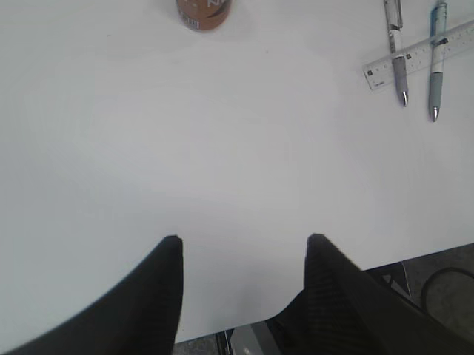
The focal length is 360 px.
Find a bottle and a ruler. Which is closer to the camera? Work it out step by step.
Bottle: at (203, 15), depth ≈ 36.0 cm
Ruler: at (458, 40), depth ≈ 42.6 cm
Depths: 36.0 < 42.6
Answer: bottle
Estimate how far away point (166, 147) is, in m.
0.383
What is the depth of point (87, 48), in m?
0.382
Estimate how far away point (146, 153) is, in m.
0.381
